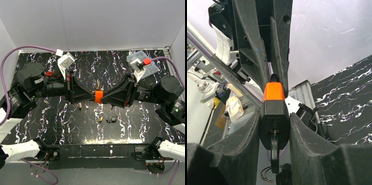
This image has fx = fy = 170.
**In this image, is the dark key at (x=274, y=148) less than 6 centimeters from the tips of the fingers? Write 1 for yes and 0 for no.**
1

